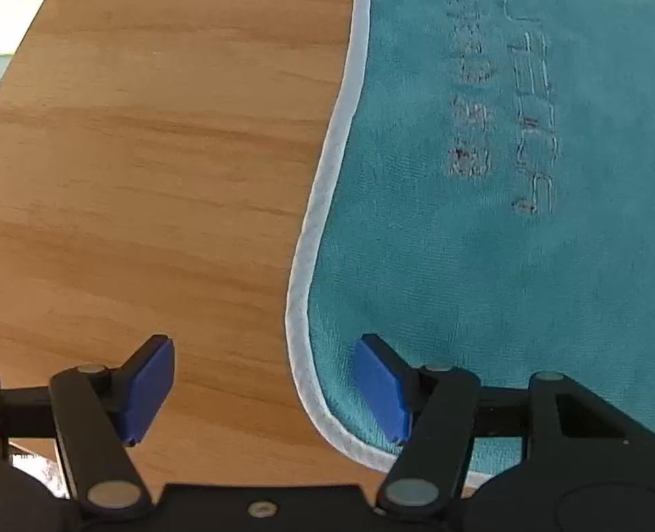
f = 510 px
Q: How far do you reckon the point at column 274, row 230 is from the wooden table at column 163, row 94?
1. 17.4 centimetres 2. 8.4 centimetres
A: 2.
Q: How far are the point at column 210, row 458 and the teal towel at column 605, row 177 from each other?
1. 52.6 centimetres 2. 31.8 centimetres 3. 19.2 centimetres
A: 3.
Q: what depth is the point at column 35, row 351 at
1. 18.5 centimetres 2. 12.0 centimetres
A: 1.
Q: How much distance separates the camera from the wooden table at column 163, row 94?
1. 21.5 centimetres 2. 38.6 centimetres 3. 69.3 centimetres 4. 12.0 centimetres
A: 1.
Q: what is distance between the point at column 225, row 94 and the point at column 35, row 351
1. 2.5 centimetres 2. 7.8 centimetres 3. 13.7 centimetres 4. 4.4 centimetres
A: 3.
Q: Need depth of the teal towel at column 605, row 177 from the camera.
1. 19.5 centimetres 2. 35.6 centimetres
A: 1.
